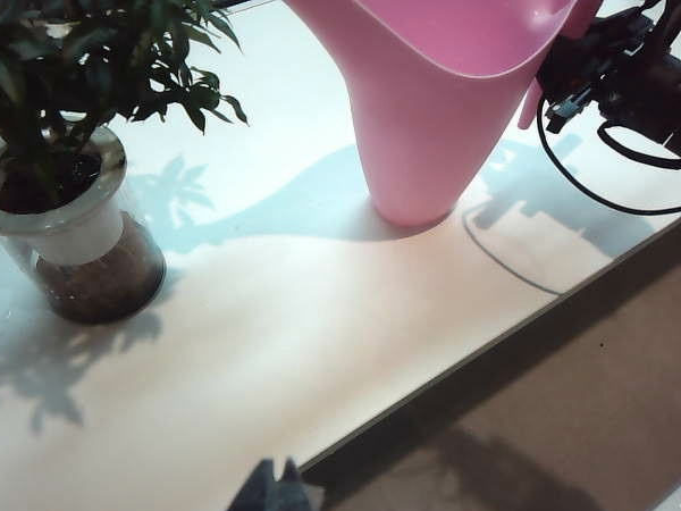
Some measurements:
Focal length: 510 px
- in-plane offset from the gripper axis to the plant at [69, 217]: Left by 160 mm, then down by 51 mm
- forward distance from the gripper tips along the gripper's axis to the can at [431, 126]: 318 mm
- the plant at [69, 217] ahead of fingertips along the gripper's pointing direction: 245 mm
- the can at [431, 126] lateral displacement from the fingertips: Right by 82 mm
